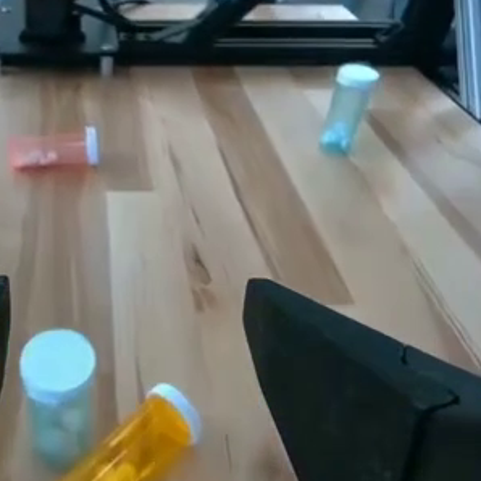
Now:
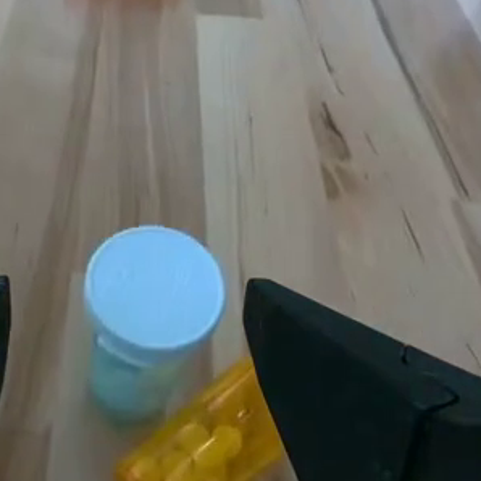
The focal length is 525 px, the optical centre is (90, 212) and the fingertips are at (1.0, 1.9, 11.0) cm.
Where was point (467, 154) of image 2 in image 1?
[290, 276]
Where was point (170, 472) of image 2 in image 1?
out of view
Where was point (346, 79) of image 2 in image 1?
[208, 228]
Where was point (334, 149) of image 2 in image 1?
[200, 277]
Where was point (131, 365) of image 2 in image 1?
[62, 425]
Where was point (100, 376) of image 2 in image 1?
[42, 438]
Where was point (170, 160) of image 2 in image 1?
[89, 297]
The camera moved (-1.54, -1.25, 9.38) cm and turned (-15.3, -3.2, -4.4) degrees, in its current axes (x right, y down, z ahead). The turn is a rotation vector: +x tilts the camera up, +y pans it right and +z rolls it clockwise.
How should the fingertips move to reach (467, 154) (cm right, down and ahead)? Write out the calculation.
Match in image 1: (290, 276)
Lens distortion: small
With the camera's turn undone = (290, 276) rotated by (15.3, 3.2, 4.4) degrees = (324, 152)
Disparity in x = 324 − 467 = -143 px
Pixels from centre = 324 − 90 = 234 px
Depth = (focal length × move right − pixels from centre × move ahead) / disparity = (525 × (-1.54) − 234 × 9.38) / (-143) = (-808.5 − 2194.92) / (-143) = -3003.42 / (-143) = 21.0 cm
Right of the camera ≈ 15.3 cm
Down from the camera ≈ -2.4 cm
From the fingertips = (right, down, depth) − fingertips = (15.3, -2.4, 21.0) − (1.0, 1.9, 11.0) = (14.3, -4.3, 10.0) cm
Between the fingers? no
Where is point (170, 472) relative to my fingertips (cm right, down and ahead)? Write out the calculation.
Match in image 1: out of view, so can't triangulate
Depth ≈ 12.5 cm
Right of the camera = (x − centre x) × depth / focal length = (170 − 90) × 12.5 / 525 = 1.9 cm
Down from the camera = (y − centre y) × depth / focal length = (472 − 212) × 12.5 / 525 = 6.2 cm
From the fingertips = (right, down, depth) − fingertips = (1.9, 6.2, 12.5) − (1.0, 1.9, 11.0) = (0.9, 4.3, 1.5) cm
Between the fingers? no
